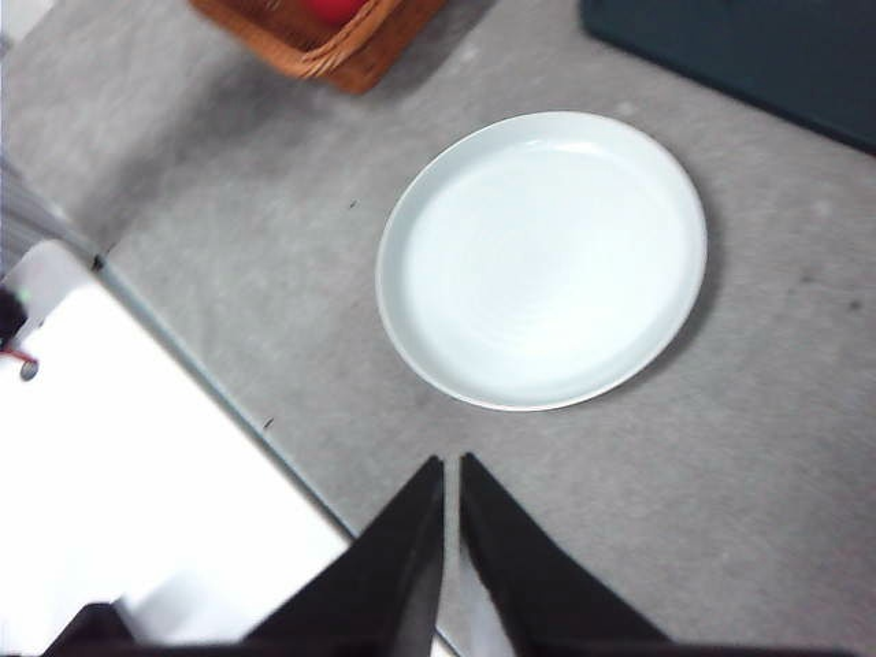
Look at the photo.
<question>Ignore everything else; how wide is the white plate at x=542, y=256, in m? Round it.</question>
<answer>0.19m</answer>
<question>What's the camera depth reading for the dark flat tray at x=741, y=62, in m? Round it.</question>
<answer>0.36m</answer>
<question>Q: distance between the white plate at x=542, y=256 and the dark flat tray at x=741, y=62, in m? Round it.</question>
<answer>0.16m</answer>
